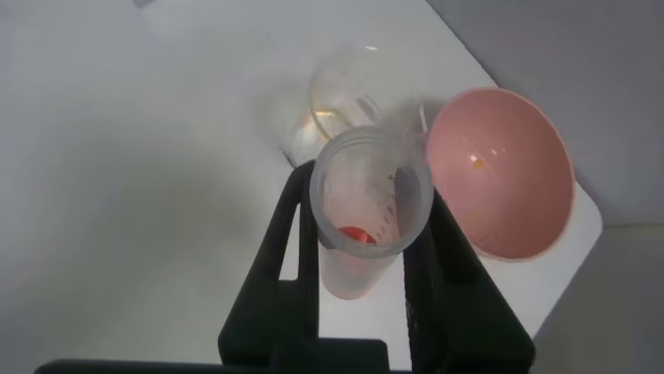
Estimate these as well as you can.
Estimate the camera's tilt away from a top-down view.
approximately 20 deg
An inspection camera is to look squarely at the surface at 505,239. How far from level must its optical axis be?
approximately 20 deg
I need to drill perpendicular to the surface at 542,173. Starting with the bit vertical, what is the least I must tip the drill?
approximately 70 deg
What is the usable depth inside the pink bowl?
approximately 6.5 cm
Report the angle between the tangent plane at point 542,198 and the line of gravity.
approximately 19 deg
